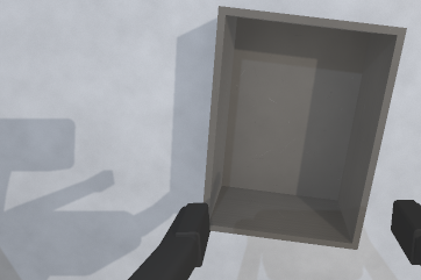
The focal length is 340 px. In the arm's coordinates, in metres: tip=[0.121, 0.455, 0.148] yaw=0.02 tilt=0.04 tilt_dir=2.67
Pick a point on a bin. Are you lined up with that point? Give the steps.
Bin: pixel (297, 124)
Spot straight below the gripper: (287, 110)
Gap right in the picture ~ 0.008 m
Gap up in the picture ~ -0.013 m
Picture right, in the arm's axes = (cos(yaw), sin(yaw)) = (cos(0.02), sin(0.02)) = (1.000, 0.020)
Picture up, in the arm's axes = (-sin(yaw), cos(yaw)) = (-0.020, 1.000)
Move = gap right * picture right + gap up * picture up = 0.008 * (1.000, 0.020) + (-0.013) * (-0.020, 1.000) = (0.008, -0.013) m
Goal = tip + move = (0.121, 0.455) + (0.008, -0.013) = (0.129, 0.442) m
Length of the move = sqrt(0.008**2 + (-0.013)**2) = 0.015 m
Lined up (within 0.02 m)? 0.015 < 0.02, so yes
